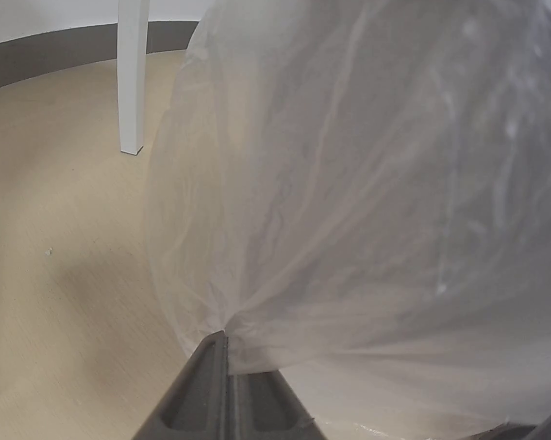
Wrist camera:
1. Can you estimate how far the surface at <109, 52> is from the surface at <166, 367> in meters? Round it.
Roughly 0.70 meters.
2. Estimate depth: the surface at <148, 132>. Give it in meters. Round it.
Roughly 0.34 meters.
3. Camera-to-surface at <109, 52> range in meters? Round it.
Roughly 0.46 meters.
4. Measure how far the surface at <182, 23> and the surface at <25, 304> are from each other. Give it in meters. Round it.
Roughly 0.82 meters.
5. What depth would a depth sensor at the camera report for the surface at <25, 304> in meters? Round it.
Roughly 0.14 meters.
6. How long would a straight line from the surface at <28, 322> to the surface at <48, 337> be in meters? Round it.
Roughly 0.02 meters.
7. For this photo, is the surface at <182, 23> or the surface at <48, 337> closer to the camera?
The surface at <48, 337>.
